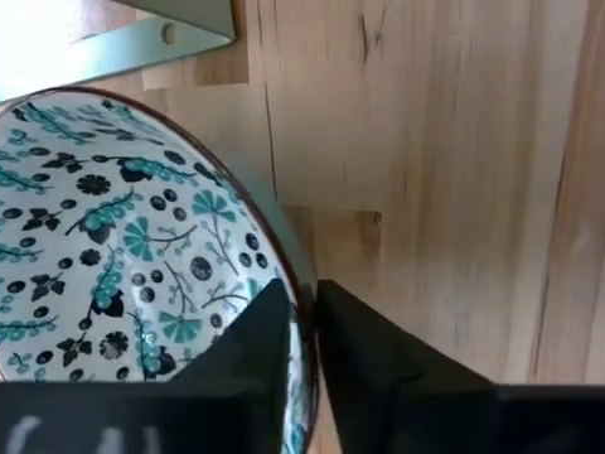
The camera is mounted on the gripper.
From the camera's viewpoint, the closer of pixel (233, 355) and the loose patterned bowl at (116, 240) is pixel (233, 355).
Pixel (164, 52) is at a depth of 13.7 centimetres.
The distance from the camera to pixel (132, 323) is 15.5 centimetres.
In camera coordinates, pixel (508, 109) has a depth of 10.9 centimetres.
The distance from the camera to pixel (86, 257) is 14.5 centimetres.
